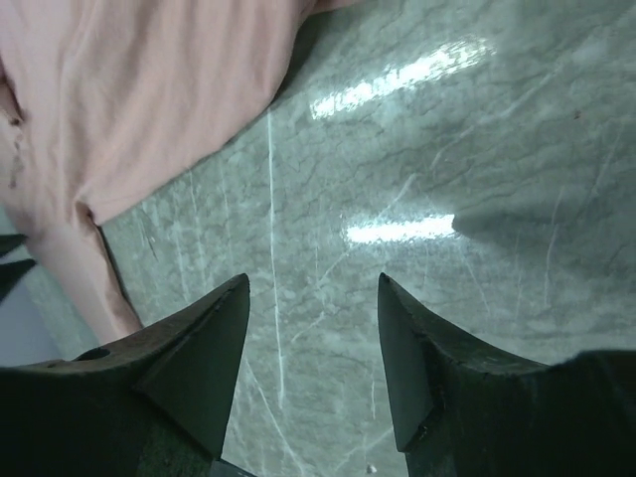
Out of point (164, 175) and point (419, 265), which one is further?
point (164, 175)

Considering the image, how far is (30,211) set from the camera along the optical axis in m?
0.50

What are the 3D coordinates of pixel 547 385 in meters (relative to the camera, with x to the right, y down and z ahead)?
(0.023, 0.015, 0.040)

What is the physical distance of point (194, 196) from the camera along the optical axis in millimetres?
270

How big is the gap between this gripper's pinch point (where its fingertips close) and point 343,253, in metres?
0.06

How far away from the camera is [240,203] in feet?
0.80

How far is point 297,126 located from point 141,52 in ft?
0.38

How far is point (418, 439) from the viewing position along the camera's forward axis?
82 mm

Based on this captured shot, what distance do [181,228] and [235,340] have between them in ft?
0.63

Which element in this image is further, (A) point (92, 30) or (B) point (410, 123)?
(A) point (92, 30)

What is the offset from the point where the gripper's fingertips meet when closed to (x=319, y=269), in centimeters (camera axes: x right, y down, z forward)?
(0.2, 0.0, 7.4)

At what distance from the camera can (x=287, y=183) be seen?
0.700 ft

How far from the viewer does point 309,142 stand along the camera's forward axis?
0.20 meters

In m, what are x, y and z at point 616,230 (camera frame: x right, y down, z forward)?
(0.099, -0.002, 0.132)

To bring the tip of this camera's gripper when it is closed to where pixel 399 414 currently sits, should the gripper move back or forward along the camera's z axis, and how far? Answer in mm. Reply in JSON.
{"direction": "back", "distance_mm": 46}

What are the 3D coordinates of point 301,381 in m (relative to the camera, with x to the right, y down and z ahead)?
(-0.017, 0.102, 0.275)

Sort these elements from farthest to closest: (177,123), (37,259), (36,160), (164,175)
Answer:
1. (37,259)
2. (36,160)
3. (164,175)
4. (177,123)

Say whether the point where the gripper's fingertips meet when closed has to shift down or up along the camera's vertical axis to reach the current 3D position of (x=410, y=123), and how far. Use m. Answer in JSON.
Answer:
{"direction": "up", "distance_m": 0.065}

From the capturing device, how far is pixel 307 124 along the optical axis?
0.628ft

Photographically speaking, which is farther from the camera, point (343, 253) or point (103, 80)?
point (103, 80)

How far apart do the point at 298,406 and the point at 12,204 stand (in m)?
0.51

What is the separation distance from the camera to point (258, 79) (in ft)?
0.62

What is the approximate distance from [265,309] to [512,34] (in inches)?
8.28

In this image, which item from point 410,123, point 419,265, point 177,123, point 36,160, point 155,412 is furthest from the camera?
point 36,160

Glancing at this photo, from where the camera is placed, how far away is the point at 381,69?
0.16 meters

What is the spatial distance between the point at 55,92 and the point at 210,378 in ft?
1.11

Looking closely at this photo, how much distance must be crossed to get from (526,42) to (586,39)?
1.7 centimetres
